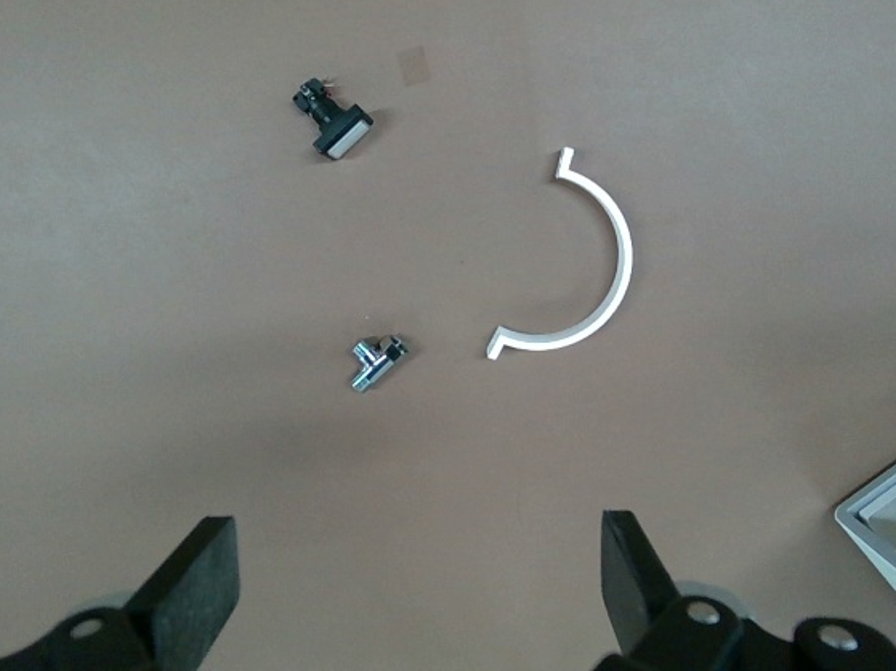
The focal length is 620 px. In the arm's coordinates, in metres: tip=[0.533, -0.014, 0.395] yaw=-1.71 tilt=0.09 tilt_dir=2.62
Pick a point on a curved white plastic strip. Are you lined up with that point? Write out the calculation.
Curved white plastic strip: at (505, 338)
Going straight down, the gripper lands at: (464, 288)
Offset right in the image ≈ 0.036 m
Offset up in the image ≈ -0.042 m
Image right, in the arm's axes = (cos(yaw), sin(yaw)) = (cos(-1.71), sin(-1.71)) = (-0.139, -0.990)
Image up, in the arm's axes = (-sin(yaw), cos(yaw)) = (0.990, -0.139)
Move = offset right * image right + offset up * image up = 0.036 * (-0.139, -0.990) + (-0.042) * (0.990, -0.139) = (-0.047, -0.030) m
Target = tip + move = (0.533, -0.014) + (-0.047, -0.030) = (0.486, -0.044) m
Length of the move = sqrt((-0.047)^2 + (-0.030)^2) = 0.056 m
Lined up (within 0.02 m)? 0.056 >= 0.02, so no
